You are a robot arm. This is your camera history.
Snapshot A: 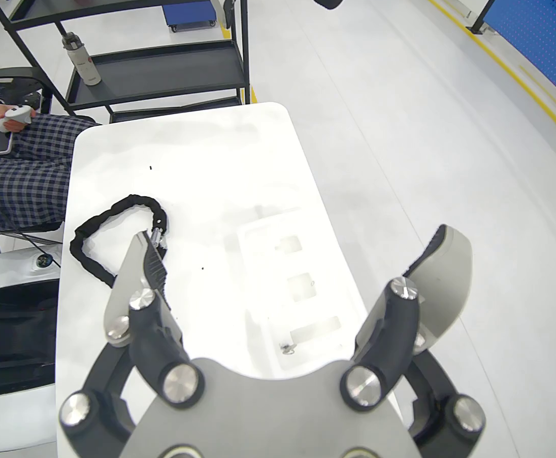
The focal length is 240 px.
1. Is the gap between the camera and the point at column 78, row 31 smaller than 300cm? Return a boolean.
True
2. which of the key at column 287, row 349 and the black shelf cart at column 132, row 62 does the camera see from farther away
black shelf cart
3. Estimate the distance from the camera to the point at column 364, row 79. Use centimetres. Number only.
167
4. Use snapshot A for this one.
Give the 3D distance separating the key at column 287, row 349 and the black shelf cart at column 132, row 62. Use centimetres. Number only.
139
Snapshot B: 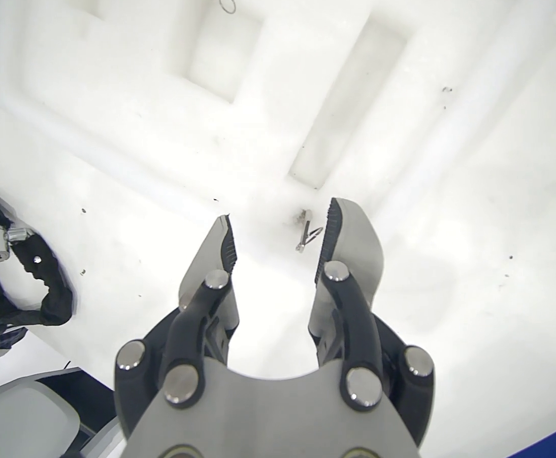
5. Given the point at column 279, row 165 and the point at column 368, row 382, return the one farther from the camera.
point at column 279, row 165
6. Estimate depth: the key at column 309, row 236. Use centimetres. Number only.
16
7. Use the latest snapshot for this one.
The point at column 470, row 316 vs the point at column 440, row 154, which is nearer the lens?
point at column 440, row 154
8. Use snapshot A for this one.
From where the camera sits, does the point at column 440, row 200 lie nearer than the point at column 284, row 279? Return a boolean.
False
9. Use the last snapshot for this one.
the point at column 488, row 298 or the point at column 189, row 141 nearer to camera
point at column 189, row 141
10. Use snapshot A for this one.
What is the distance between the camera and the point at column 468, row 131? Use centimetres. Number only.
155
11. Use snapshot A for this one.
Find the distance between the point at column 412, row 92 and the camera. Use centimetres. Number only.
166
